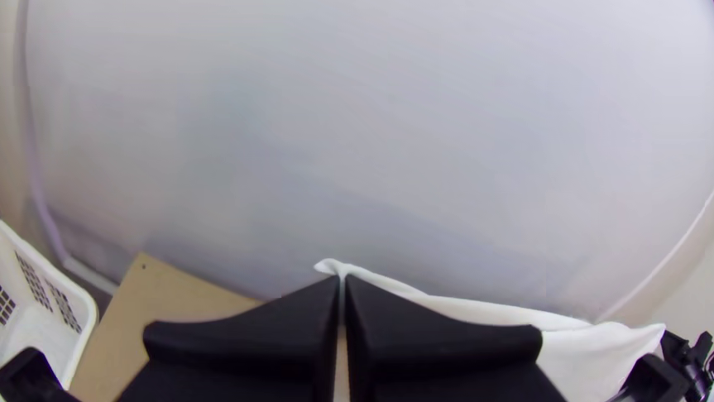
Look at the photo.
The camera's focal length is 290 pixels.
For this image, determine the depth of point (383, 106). 32.2cm
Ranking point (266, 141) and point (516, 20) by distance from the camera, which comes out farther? point (266, 141)
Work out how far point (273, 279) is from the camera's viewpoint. 51.8cm
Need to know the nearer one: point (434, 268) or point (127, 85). point (127, 85)
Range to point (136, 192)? 40.0cm
